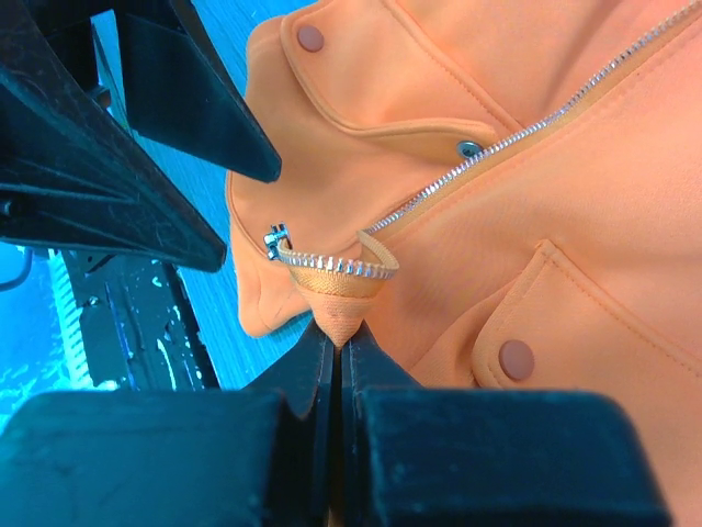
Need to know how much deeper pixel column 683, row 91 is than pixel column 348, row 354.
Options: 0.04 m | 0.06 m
0.06 m
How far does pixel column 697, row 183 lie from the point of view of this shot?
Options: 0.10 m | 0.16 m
0.16 m
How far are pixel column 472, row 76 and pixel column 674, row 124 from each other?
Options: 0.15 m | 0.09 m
0.09 m
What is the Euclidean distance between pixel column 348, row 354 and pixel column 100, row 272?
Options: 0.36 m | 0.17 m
0.36 m
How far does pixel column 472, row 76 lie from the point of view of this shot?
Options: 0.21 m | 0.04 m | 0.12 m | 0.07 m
0.21 m
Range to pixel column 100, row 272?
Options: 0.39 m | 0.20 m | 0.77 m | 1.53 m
0.39 m
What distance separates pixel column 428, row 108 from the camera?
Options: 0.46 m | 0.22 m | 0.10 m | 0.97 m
0.22 m
